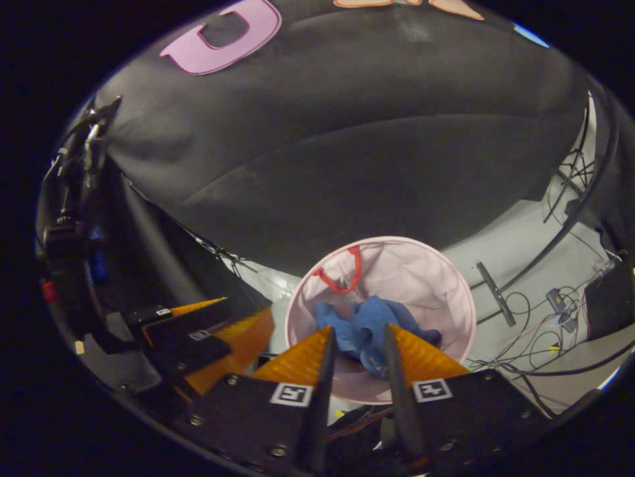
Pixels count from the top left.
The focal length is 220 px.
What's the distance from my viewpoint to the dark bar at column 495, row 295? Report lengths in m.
0.576 meters
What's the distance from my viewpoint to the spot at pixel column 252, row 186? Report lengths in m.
0.479 meters
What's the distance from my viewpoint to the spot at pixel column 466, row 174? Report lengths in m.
0.424 meters
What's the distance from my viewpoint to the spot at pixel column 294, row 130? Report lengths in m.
0.382 meters
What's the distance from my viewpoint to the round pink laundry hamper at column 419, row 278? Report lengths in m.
0.438 meters
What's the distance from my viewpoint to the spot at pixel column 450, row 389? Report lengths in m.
0.052 meters
